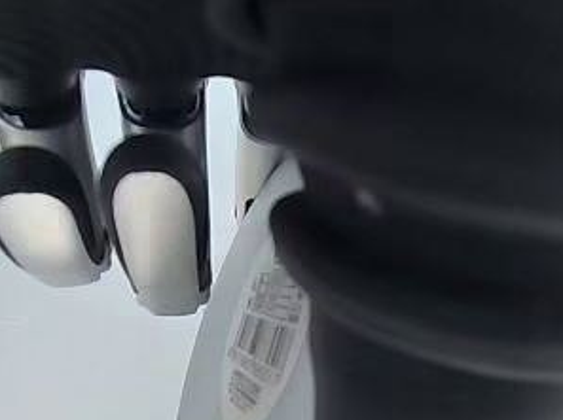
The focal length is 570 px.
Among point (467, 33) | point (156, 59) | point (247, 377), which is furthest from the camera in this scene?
point (247, 377)

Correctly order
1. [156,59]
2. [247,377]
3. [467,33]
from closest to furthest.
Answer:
[467,33]
[156,59]
[247,377]

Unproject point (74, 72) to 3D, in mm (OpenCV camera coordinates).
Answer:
(-31, -20, 92)

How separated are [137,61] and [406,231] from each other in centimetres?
4.4

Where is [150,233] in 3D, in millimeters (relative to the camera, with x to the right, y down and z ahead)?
(-25, 5, 110)

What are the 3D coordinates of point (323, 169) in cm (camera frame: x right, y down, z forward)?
(0.4, -0.4, 6.2)

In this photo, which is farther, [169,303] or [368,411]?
[169,303]

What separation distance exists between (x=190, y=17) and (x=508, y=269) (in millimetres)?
46

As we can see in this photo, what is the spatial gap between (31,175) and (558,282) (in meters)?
0.084

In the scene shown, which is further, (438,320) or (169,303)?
(169,303)

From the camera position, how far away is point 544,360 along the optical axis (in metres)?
0.060

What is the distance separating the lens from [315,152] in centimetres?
6.2

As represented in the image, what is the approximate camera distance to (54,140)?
10.4 centimetres

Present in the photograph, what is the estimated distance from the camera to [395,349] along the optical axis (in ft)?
0.210

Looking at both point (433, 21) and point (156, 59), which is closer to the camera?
point (433, 21)

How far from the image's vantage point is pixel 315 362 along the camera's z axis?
76mm

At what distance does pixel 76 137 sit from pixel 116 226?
1.7 cm

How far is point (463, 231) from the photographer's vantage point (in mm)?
60

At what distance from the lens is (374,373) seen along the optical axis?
6.6 cm

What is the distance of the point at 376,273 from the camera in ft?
0.207

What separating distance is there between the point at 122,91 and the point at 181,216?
0.077ft

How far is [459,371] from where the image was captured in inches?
2.48

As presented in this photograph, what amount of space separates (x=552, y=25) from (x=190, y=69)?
1.76 inches
